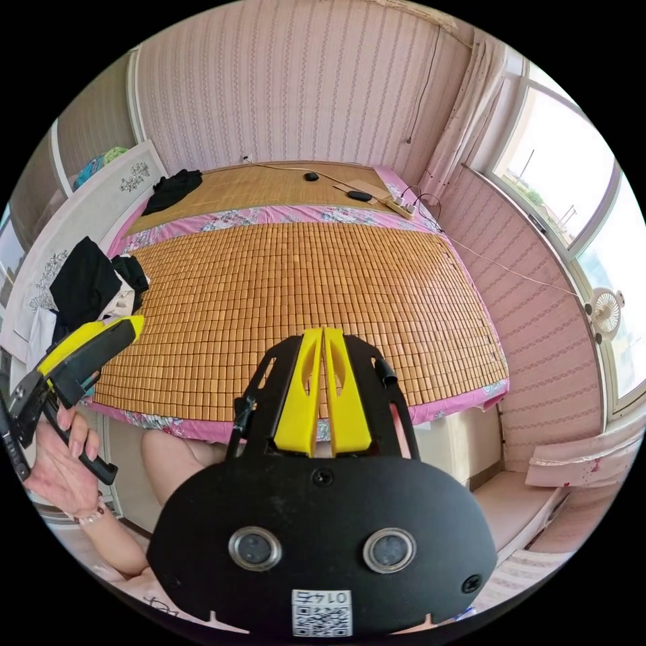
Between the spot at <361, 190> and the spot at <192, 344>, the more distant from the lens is the spot at <361, 190>.
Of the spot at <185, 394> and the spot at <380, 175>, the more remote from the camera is the spot at <380, 175>.
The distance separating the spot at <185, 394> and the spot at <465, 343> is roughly 1.10 m.
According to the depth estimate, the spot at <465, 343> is 0.70 m from the camera.
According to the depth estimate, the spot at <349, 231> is 0.91 m from the camera.
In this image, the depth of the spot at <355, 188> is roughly 1.14 m.
